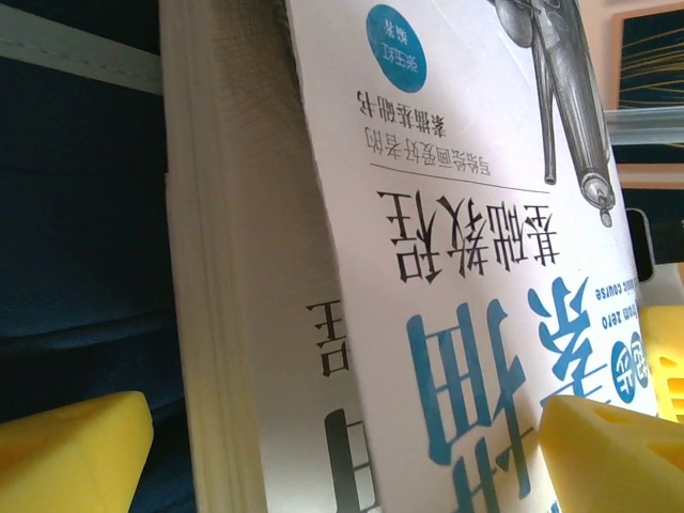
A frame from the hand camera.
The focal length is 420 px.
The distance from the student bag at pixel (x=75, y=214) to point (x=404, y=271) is 3.0 in.
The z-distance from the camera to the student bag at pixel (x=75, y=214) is 3.8 in.
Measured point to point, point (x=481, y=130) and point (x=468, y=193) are 0.8 in apart.
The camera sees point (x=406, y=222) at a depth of 3.1 in.
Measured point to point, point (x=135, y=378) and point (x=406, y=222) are 3.1 in apart.
